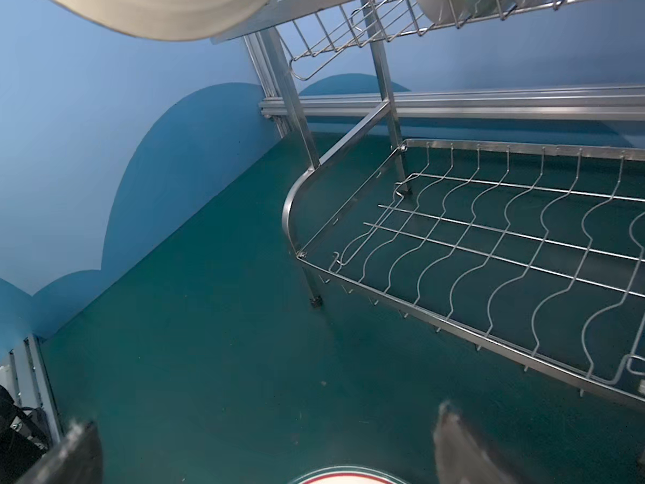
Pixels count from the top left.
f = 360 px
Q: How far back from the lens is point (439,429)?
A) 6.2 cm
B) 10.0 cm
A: B
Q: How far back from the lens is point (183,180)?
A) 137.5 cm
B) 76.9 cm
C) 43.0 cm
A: B
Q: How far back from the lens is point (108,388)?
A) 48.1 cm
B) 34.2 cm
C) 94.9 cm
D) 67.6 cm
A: A
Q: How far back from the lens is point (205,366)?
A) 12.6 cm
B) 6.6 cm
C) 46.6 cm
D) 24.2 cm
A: C
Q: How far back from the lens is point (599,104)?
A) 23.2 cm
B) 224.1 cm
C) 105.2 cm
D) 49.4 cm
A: D
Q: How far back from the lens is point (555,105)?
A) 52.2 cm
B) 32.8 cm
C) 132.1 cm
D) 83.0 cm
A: A
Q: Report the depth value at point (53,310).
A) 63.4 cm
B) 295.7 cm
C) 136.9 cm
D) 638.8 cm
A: A
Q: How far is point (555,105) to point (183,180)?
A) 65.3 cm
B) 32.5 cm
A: A
